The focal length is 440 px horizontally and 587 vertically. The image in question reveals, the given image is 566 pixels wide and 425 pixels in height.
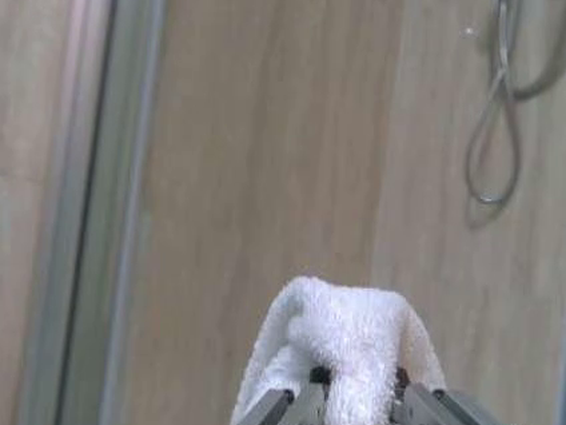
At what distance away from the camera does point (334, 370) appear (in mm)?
191

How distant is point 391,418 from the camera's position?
17.7 cm

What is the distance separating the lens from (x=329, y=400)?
18.2 cm

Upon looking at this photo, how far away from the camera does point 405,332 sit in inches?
7.99

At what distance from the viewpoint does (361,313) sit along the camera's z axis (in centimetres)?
20.1

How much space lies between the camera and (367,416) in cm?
17.3

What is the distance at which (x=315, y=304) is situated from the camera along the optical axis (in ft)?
0.690

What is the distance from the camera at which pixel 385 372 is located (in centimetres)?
18.4
